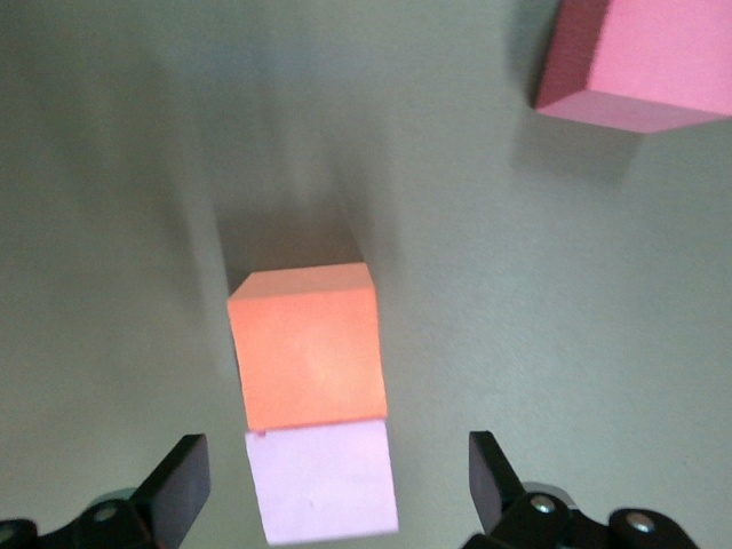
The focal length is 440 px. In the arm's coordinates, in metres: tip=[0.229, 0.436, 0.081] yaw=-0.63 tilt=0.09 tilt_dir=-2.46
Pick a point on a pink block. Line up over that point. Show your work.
Pink block: pixel (636, 65)
Spot straight below the gripper: (344, 403)
Error right in the picture ≈ 0.111 m
Error up in the picture ≈ 0.134 m
Picture right, in the arm's axes = (cos(yaw), sin(yaw)) = (cos(-0.63), sin(-0.63)) = (0.808, -0.589)
Picture up, in the arm's axes = (-sin(yaw), cos(yaw)) = (0.589, 0.808)
Move = error right × picture right + error up × picture up = 0.111 × (0.808, -0.589) + 0.134 × (0.589, 0.808) = (0.169, 0.043) m
Target = tip + move = (0.229, 0.436) + (0.169, 0.043) = (0.398, 0.479) m
Distance to move = √(0.169² + 0.043²) = 0.174 m
Already lined up (within 0.02 m)? 0.174 ≥ 0.02, so no
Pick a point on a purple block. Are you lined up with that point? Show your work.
Purple block: pixel (324, 485)
Spot straight below the gripper: (344, 403)
Error right in the picture ≈ -0.010 m
Error up in the picture ≈ -0.041 m
Picture right, in the arm's axes = (cos(yaw), sin(yaw)) = (cos(-0.63), sin(-0.63)) = (0.808, -0.589)
Picture up, in the arm's axes = (-sin(yaw), cos(yaw)) = (0.589, 0.808)
Move = error right × picture right + error up × picture up = -0.010 × (0.808, -0.589) + (-0.041) × (0.589, 0.808) = (-0.032, -0.027) m
Target = tip + move = (0.229, 0.436) + (-0.032, -0.027) = (0.197, 0.409) m
Distance to move = √((-0.032)² + (-0.027)²) = 0.042 m
Lined up (within 0.02 m)? 0.042 ≥ 0.02, so no
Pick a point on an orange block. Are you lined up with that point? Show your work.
Orange block: pixel (303, 323)
Spot straight below the gripper: (344, 403)
Error right in the picture ≈ -0.016 m
Error up in the picture ≈ 0.035 m
Picture right, in the arm's axes = (cos(yaw), sin(yaw)) = (cos(-0.63), sin(-0.63)) = (0.808, -0.589)
Picture up, in the arm's axes = (-sin(yaw), cos(yaw)) = (0.589, 0.808)
Move = error right × picture right + error up × picture up = -0.016 × (0.808, -0.589) + 0.035 × (0.589, 0.808) = (0.008, 0.038) m
Target = tip + move = (0.229, 0.436) + (0.008, 0.038) = (0.237, 0.474) m
Distance to move = √(0.008² + 0.038²) = 0.039 m
Lined up (within 0.02 m)? 0.039 ≥ 0.02, so no
